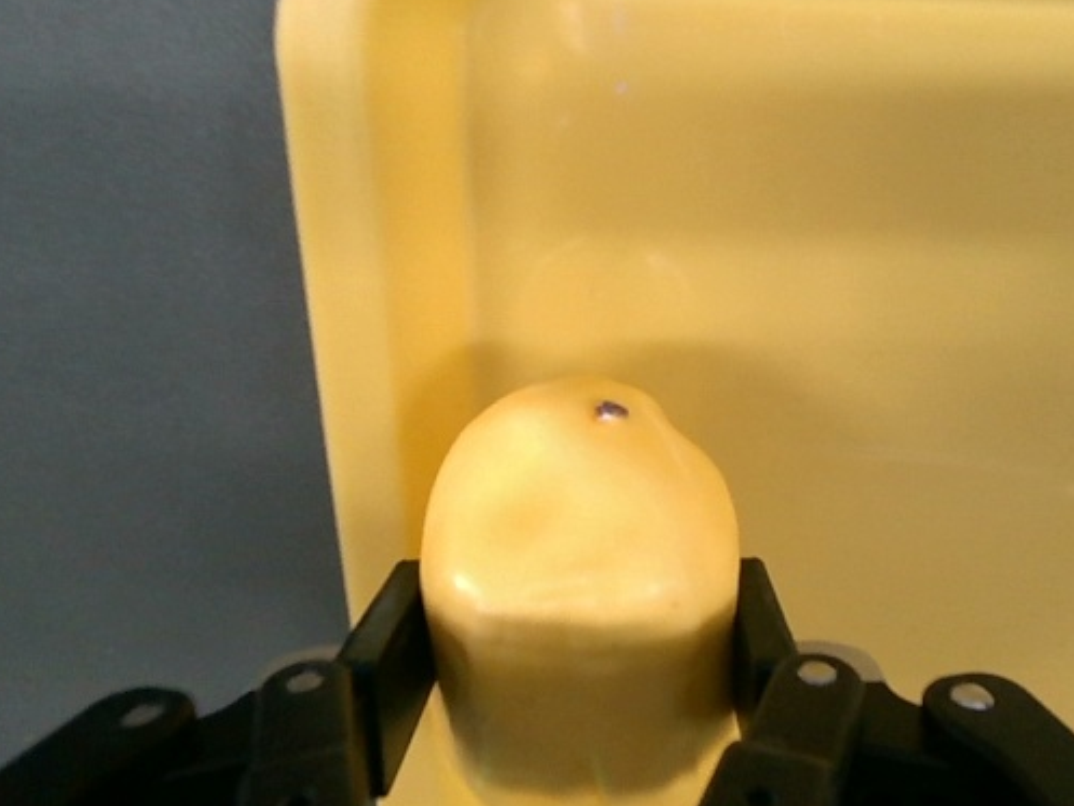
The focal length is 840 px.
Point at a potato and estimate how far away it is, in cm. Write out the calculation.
Pixel: (575, 590)
Edge pixels: (424, 602), (735, 602)
Size in the image = 735 - 424 = 311 px
True size ≈ 5.0 cm
Depth = focal length × true size / size in the image = 840 × 5.0 / 311 = 13.5 cm
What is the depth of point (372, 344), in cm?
15.6
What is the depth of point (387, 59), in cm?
14.1
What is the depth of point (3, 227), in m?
0.18
